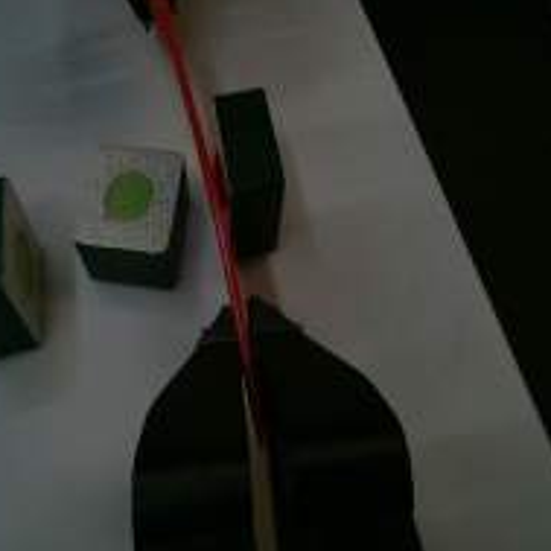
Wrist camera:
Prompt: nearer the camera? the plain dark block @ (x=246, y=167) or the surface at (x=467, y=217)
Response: The closer one is the plain dark block @ (x=246, y=167).

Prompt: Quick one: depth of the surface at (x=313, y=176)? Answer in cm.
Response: Close to 21.9 centimeters.

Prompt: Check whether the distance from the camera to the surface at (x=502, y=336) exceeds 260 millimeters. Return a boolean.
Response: False

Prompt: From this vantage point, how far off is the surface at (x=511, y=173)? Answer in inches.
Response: 9.0 inches, roughly.

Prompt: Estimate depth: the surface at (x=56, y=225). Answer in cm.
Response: The surface at (x=56, y=225) sits about 19.6 centimeters away.

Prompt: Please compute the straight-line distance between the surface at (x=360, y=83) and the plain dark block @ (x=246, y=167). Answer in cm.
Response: Roughly 11.2 centimeters in a straight line.

